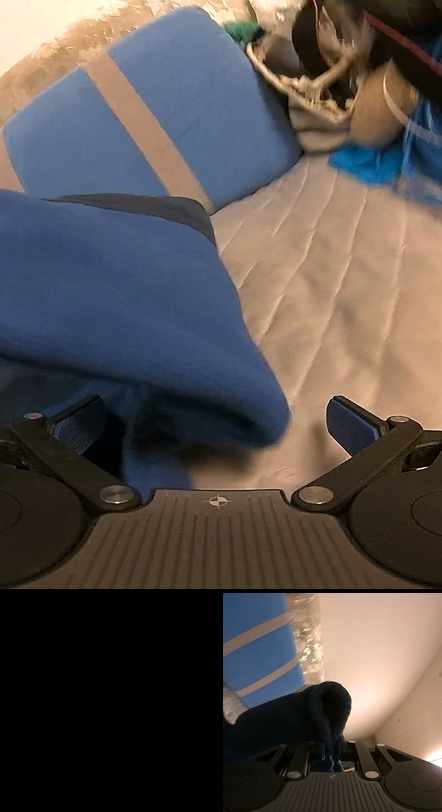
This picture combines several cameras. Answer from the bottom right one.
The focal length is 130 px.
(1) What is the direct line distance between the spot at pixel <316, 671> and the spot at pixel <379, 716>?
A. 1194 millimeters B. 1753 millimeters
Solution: B
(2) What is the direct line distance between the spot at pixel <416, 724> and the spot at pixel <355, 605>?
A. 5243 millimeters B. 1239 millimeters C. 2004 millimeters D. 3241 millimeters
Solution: C
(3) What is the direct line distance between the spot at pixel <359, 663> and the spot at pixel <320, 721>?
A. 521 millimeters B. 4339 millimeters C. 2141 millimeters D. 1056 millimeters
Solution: D
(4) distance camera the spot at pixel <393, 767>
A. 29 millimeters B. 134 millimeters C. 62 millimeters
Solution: C
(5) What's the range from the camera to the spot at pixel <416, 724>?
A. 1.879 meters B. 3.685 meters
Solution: A
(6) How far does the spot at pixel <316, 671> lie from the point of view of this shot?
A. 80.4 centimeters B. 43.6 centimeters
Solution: A
